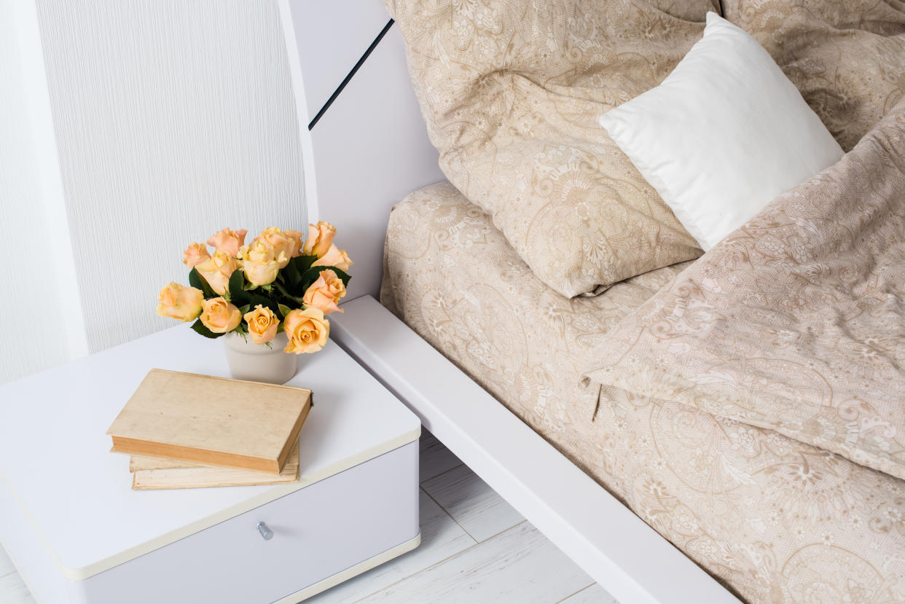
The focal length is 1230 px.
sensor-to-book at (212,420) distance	1.43 m
